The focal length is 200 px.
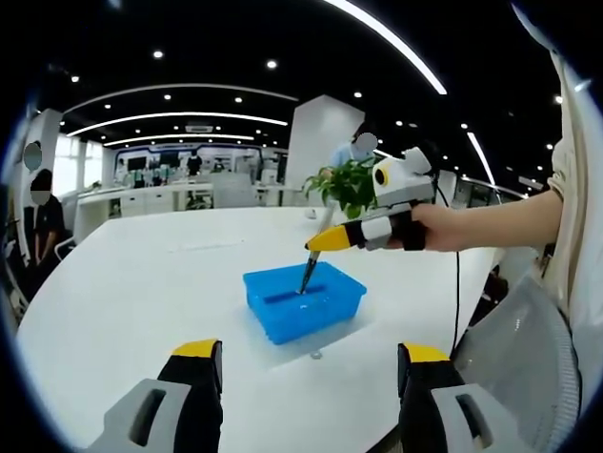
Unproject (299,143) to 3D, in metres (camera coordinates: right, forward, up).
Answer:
(-0.047, 3.386, 1.484)

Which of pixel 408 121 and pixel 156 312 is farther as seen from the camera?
pixel 408 121

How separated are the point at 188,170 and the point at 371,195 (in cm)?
502.1

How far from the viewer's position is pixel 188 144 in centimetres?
427.3

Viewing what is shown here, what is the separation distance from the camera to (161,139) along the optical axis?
12.996 ft

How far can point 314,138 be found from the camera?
3029 millimetres

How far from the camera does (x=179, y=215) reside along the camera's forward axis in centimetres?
87.6

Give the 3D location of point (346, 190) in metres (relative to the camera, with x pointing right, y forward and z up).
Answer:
(0.170, 0.751, 0.140)

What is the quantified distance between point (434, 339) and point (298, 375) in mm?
232

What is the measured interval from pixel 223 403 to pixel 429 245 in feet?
1.052

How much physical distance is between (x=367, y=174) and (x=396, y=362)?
66.2 cm

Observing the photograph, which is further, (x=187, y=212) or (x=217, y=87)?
(x=217, y=87)

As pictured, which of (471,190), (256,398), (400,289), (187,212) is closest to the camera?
(256,398)

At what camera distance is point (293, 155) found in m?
3.517

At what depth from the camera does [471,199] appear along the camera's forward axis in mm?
3737

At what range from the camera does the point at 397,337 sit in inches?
10.01

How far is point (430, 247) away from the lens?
9.46 inches

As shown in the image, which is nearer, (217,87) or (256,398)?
(256,398)

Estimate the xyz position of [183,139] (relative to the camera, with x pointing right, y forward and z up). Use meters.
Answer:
(-3.036, 4.195, 2.293)

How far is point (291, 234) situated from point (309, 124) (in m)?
3.040

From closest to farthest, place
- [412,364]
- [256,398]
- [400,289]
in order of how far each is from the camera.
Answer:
[412,364] < [256,398] < [400,289]

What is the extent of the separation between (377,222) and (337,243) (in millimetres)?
52

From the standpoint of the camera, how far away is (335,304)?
0.269m
